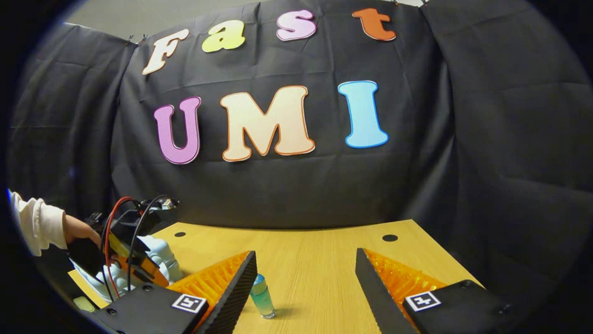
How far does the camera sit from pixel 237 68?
2.645 feet

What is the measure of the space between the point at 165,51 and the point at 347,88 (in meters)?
1.111

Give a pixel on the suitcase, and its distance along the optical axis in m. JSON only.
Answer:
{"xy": [160, 253], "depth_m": 0.395}

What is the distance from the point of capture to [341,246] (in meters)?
0.646

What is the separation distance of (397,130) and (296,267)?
704mm

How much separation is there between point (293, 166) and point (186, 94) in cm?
65.5

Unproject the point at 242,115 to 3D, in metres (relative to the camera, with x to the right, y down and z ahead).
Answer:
(-0.225, -0.240, 0.795)

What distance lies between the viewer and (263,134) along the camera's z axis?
0.789 meters

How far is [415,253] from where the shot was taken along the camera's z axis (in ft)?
1.656

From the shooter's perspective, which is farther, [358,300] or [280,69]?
[280,69]

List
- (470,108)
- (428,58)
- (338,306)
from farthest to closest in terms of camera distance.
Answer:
(428,58) > (470,108) > (338,306)

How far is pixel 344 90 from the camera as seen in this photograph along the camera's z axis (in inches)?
30.39

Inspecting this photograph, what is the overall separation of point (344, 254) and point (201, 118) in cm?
83.4

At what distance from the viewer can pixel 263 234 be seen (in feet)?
2.591

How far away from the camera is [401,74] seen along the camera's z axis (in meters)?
0.762

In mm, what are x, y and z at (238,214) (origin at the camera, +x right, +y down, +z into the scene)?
(-254, 235, 840)

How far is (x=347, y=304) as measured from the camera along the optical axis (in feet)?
1.156

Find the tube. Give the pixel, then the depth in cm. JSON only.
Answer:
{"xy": [261, 297], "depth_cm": 29.6}

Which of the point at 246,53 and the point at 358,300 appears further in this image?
the point at 246,53
